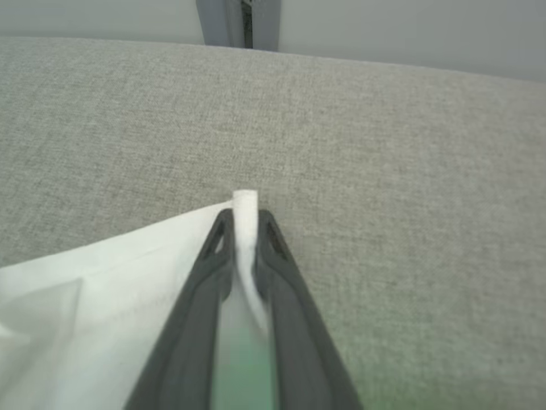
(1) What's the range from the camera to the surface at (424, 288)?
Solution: 11.1 cm.
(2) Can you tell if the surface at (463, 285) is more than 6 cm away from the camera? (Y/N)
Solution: Y.
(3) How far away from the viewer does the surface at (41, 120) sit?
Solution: 13.5 cm.
